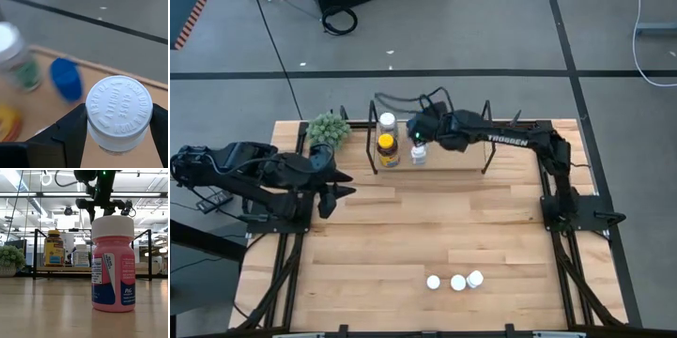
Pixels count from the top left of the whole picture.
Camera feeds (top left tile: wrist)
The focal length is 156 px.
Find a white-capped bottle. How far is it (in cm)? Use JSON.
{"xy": [119, 109], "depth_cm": 9.7}
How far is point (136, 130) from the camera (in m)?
0.092
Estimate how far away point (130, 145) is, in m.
0.111
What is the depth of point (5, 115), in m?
0.204
